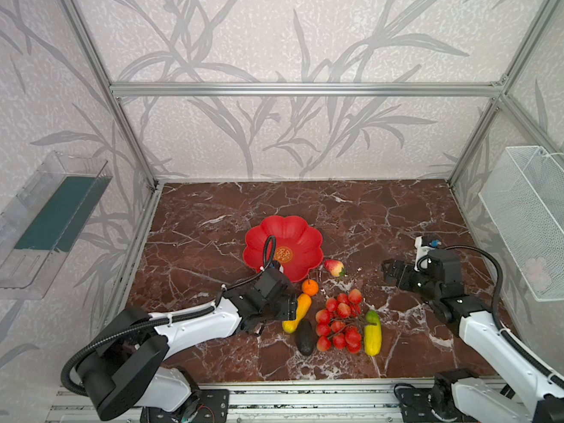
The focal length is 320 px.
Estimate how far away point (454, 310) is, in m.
0.606
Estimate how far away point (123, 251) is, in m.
1.081
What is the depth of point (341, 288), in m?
0.958
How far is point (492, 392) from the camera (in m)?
0.586
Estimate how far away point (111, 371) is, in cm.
44.0
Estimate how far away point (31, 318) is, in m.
0.706
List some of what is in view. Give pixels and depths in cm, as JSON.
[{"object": "red fake peach", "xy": [336, 268], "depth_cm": 94.9}]
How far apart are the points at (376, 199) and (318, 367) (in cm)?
63.5
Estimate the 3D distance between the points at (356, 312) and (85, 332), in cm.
74.9
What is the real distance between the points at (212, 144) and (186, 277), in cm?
47.8
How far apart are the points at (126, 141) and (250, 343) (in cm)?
77.9
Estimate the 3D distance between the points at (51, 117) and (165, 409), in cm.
70.7
